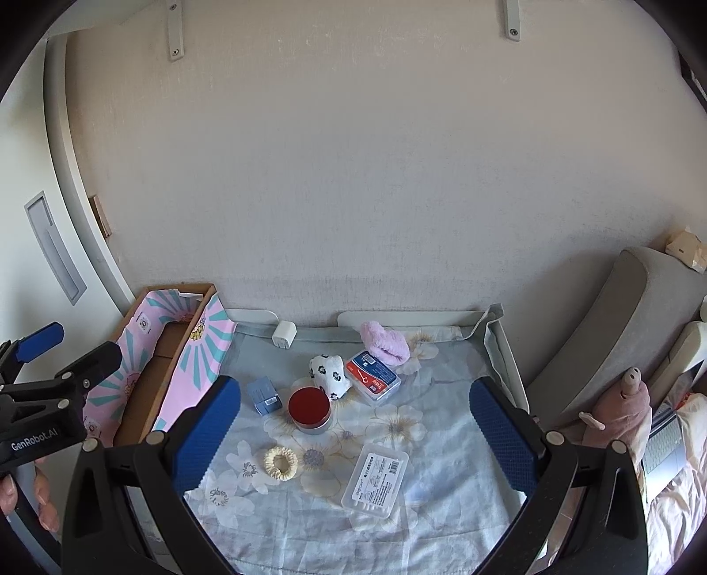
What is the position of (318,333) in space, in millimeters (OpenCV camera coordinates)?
(-55, 63, 443)

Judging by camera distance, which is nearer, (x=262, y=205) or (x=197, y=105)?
(x=197, y=105)

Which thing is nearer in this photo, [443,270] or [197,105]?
[197,105]

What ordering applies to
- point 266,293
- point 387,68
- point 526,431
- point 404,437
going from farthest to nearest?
point 266,293 > point 404,437 > point 387,68 > point 526,431

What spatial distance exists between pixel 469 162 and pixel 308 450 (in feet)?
1.279

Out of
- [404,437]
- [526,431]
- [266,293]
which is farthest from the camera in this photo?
[266,293]

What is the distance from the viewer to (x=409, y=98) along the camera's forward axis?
217 millimetres

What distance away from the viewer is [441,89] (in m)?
0.203

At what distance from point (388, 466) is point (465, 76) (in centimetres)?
43.0

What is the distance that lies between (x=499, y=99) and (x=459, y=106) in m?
0.049

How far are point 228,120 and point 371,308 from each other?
34.0 cm

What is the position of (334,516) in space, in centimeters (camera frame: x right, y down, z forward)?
(-2.1, 25.5, 23.7)

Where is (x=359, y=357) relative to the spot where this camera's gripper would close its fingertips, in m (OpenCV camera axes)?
(0.010, 0.053, 0.258)

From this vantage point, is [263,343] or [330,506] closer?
[330,506]

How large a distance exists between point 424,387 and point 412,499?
15.9 cm

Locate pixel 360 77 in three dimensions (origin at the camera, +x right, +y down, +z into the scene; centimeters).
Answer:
(0.8, -21.8, 20.9)

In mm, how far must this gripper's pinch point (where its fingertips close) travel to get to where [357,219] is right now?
234

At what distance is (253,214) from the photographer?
0.341m

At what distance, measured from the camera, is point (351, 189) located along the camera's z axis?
0.978 ft

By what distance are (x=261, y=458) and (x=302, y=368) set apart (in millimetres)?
153

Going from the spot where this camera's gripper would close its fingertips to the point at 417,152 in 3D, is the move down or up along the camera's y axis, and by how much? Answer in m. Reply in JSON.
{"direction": "up", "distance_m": 0.188}

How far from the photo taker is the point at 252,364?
1.319ft

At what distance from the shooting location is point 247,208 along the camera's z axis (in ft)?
1.093

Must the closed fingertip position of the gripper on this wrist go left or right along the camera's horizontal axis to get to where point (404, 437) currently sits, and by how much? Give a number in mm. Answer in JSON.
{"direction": "right", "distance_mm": 65}

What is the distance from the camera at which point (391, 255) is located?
35.4 cm

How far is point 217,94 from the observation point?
225 mm

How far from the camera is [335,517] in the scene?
0.237 metres
